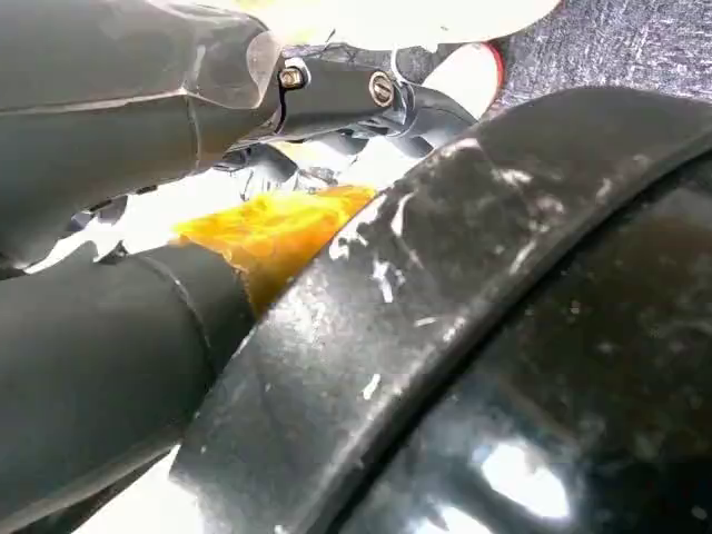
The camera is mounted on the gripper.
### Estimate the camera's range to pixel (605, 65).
47.3 centimetres, roughly.

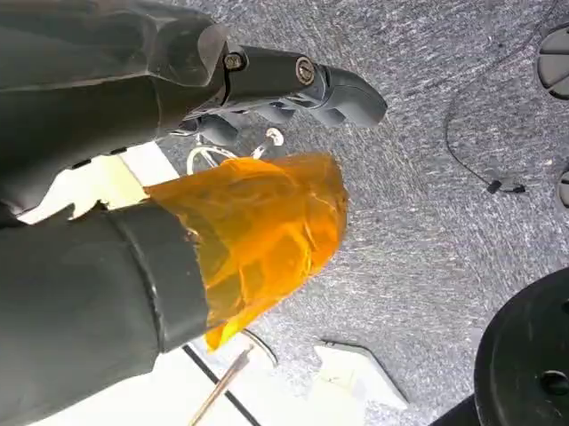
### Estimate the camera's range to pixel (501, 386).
12.5 centimetres, roughly.

